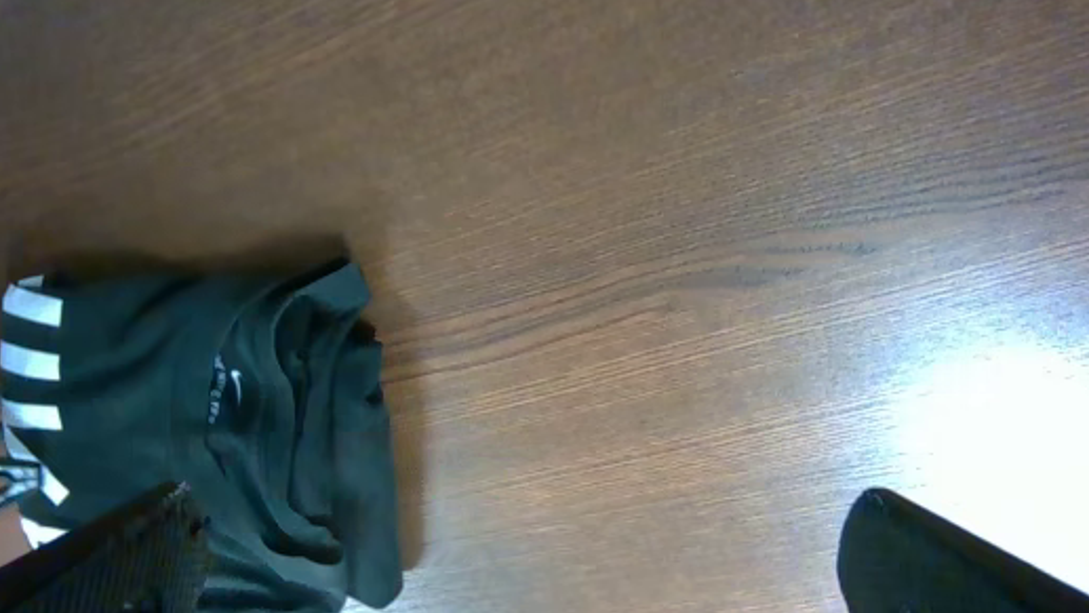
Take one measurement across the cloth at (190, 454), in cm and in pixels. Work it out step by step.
Physical span ≈ 19.6 cm
Opposite edges: (43, 461), (390, 446)
Apparent span = sqrt((390 - 43)^2 + (461 - 446)^2) = 347 px
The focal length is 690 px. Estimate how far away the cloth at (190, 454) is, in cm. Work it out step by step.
Distance = focal length * physical span / apparent span = 690 * 19.6 / 347 = 39.0 cm
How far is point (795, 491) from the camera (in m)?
0.35
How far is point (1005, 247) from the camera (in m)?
0.30
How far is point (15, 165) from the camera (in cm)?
39.6
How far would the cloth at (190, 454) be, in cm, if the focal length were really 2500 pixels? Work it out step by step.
Distance = focal length * physical span / apparent span = 2500 * 19.6 / 347 = 141.2 cm
